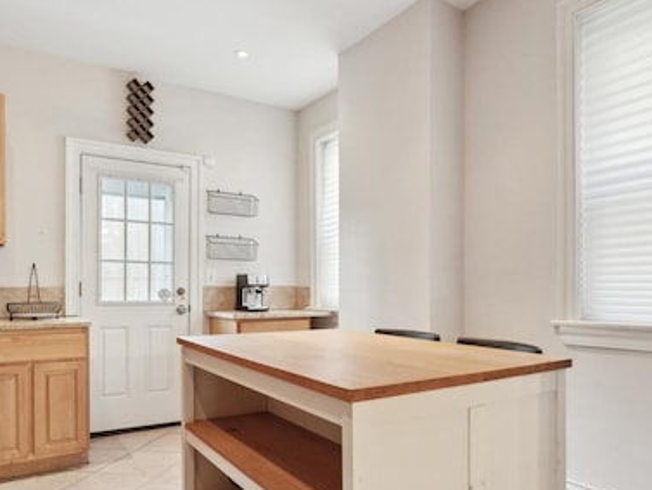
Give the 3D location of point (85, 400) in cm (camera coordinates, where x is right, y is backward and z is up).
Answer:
(-151, -325, -100)

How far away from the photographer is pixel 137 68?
413cm

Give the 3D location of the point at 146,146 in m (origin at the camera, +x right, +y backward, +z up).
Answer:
(-1.42, -4.25, 0.77)

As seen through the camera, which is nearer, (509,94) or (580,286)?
(580,286)

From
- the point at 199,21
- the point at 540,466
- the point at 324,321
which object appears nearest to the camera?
the point at 540,466

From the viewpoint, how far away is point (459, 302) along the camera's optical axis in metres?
2.93

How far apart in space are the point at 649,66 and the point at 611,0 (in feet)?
1.24

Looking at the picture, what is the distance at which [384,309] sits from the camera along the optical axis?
320cm

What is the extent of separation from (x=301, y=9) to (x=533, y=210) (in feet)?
6.13

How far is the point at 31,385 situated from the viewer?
310cm

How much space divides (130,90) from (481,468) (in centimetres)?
396

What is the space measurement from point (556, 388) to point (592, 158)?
1403 millimetres

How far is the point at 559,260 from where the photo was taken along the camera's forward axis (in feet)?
7.82

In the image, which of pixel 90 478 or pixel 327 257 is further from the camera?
pixel 327 257

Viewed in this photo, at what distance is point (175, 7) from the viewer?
128 inches

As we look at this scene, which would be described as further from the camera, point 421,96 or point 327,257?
point 327,257

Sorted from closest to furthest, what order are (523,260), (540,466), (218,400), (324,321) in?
(540,466), (218,400), (523,260), (324,321)

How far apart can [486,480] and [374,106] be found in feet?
8.67

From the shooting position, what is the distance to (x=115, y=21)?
11.3 feet

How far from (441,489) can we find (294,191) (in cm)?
396

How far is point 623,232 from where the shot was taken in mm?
2195

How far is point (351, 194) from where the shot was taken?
11.8ft

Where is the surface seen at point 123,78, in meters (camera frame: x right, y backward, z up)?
(-1.56, -4.20, 1.28)
